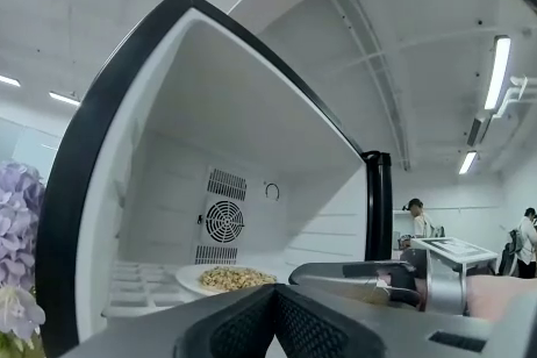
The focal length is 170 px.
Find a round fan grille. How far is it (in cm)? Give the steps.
Position in the image: (224, 221)
Edges: (210, 235), (237, 208)
Size in the image = √((237 − 210)² + (235 − 208)²) = 38 px
Physical size ≈ 7.3 cm
Depth = focal length × physical size / size in the image = 170 × 7.3 / 38 = 32.7 cm
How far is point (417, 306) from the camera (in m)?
0.09
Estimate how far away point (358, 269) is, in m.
0.13
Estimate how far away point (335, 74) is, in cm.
214.4
